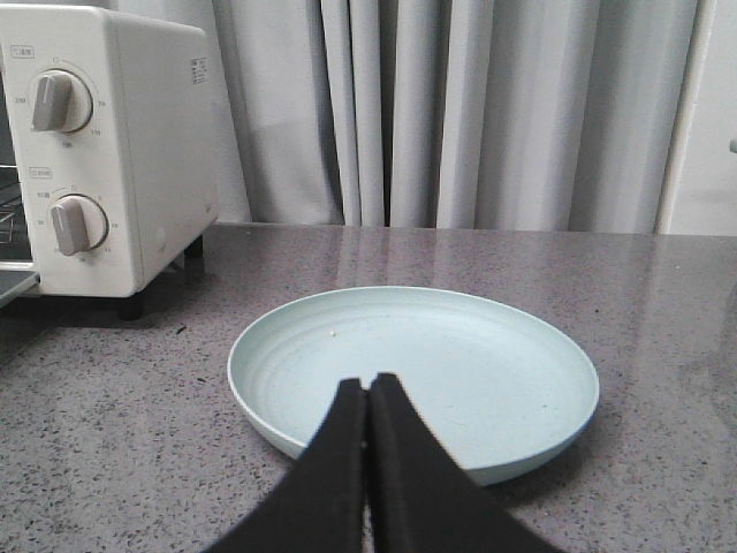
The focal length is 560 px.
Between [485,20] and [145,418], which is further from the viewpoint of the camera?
[485,20]

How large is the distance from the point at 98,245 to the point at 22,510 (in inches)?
6.91

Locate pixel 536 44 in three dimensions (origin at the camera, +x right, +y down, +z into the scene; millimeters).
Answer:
(184, -247, 639)

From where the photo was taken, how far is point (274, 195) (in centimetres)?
70.4

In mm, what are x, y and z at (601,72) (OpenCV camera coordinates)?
(265, -222, 658)

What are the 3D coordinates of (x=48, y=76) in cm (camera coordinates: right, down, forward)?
(-18.2, -10.6, 32.0)

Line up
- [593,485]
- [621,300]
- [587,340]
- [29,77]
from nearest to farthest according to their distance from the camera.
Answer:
[593,485] < [29,77] < [587,340] < [621,300]

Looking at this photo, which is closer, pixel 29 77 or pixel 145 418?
pixel 145 418

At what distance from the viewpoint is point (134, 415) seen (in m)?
0.30

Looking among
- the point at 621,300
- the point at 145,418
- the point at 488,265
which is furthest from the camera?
the point at 488,265

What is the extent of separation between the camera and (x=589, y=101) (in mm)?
669

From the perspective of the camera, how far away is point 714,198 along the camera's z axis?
0.66m

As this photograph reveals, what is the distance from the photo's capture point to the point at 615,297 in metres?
0.48

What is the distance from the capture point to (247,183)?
0.70 meters

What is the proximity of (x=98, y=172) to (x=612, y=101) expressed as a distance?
1.843 feet

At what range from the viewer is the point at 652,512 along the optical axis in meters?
0.24

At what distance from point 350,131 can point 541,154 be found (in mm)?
228

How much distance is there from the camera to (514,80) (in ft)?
2.16

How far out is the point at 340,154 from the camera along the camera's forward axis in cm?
66.1

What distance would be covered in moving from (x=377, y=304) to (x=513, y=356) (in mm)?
102

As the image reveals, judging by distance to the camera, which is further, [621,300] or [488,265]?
[488,265]

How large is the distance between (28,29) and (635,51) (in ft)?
1.94

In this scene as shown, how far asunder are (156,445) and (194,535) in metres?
0.07
